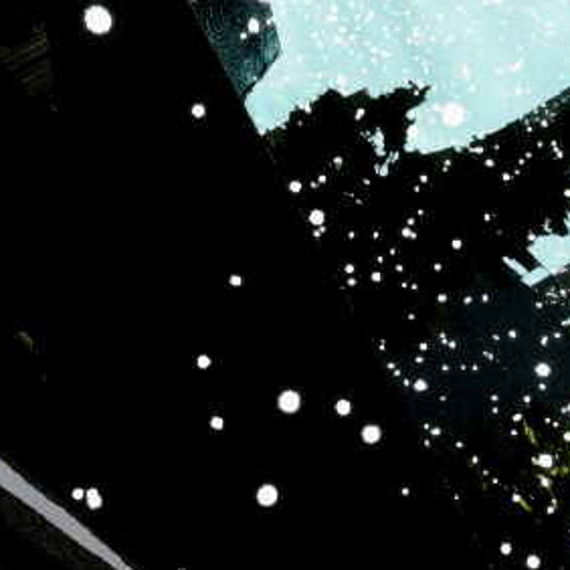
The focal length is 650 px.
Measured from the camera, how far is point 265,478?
966 cm

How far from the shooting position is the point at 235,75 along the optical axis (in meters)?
26.6

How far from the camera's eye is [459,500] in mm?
18344

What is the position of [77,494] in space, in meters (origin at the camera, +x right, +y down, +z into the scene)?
(-2.29, 2.37, 7.51)

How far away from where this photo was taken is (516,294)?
2611 centimetres

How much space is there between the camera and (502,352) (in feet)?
83.1

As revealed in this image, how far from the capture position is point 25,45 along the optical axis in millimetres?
14447

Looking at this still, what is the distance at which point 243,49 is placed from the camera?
74.2 ft

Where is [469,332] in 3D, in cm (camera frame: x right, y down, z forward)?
(768, 196, 2586)

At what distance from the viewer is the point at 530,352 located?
2521 centimetres

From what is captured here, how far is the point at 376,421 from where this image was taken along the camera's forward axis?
9.96 meters

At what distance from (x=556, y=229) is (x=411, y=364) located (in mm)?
7699

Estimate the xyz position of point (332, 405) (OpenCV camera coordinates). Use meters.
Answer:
(0.74, 1.76, 9.40)
